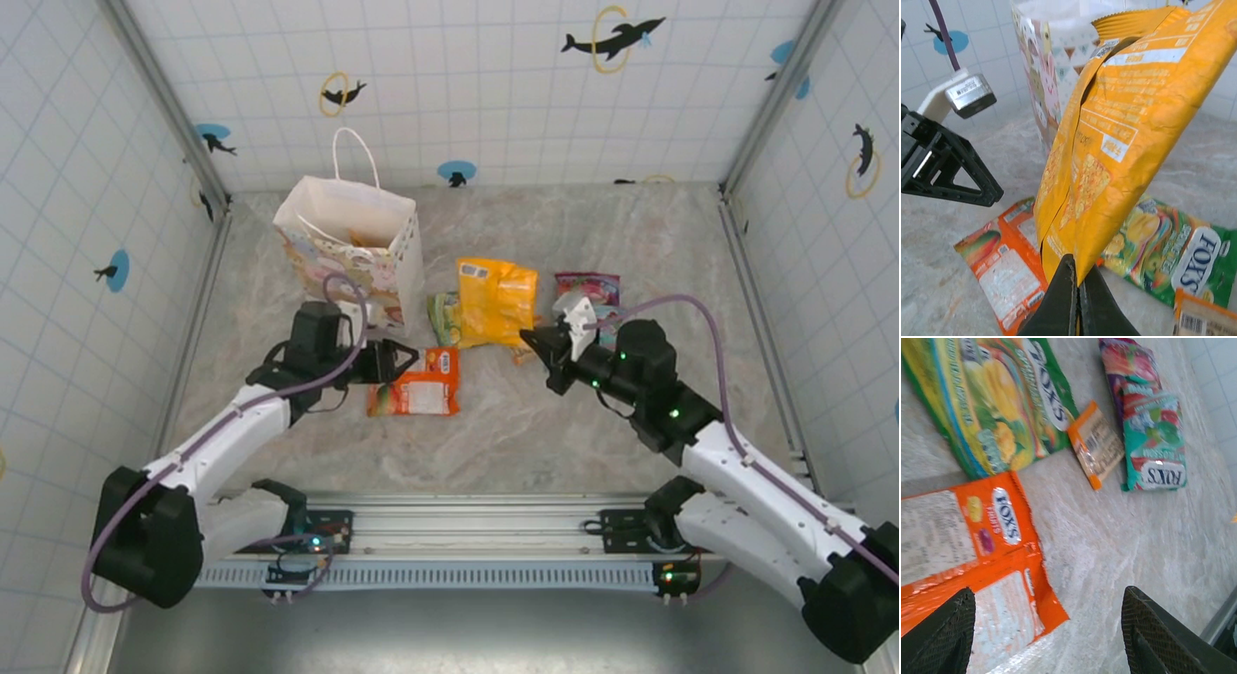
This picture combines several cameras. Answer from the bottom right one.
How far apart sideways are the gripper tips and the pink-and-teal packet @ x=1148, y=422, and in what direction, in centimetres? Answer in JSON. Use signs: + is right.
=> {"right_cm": 12.9}
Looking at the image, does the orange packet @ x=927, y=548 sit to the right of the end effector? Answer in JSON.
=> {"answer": false}
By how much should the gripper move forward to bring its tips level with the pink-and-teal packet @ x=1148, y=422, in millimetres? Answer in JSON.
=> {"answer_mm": 290}
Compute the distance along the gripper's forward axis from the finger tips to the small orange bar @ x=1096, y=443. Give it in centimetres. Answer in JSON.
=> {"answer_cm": 23.6}
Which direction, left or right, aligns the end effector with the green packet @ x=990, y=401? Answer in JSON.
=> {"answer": "left"}
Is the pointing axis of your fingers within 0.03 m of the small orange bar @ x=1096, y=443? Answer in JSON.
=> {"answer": false}
